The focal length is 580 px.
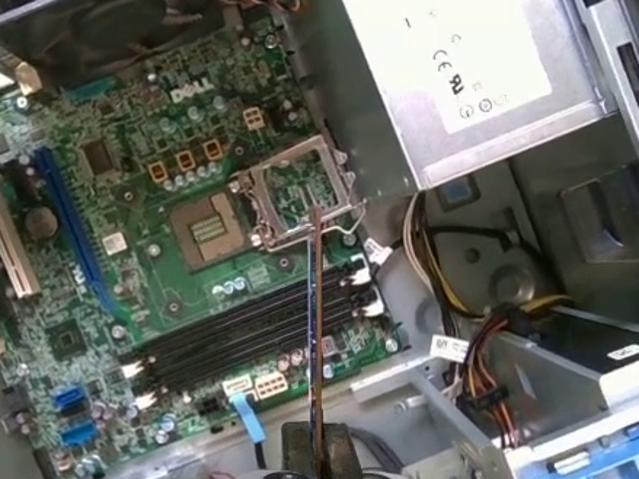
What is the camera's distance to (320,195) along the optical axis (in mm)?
361

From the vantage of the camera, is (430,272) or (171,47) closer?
(171,47)

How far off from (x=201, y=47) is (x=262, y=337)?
18.4cm

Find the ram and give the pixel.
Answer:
(315, 347)

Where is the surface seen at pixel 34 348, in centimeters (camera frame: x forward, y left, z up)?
(35.0, 18.2, -6.9)

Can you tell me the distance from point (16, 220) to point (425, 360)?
27.5cm

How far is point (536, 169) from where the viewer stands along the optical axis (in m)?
0.34

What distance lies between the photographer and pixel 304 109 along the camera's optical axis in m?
0.36

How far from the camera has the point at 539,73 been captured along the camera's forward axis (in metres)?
0.23

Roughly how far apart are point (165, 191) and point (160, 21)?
4.43 inches

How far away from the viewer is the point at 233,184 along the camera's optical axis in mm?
356

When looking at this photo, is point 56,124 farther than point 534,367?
Yes

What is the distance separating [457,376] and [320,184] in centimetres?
14.3

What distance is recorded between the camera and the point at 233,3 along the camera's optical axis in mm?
324

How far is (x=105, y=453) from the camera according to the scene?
351 millimetres

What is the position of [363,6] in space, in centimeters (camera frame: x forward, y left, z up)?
(22.0, -1.6, 8.7)

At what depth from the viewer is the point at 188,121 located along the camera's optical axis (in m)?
0.36

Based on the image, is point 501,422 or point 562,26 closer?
point 562,26
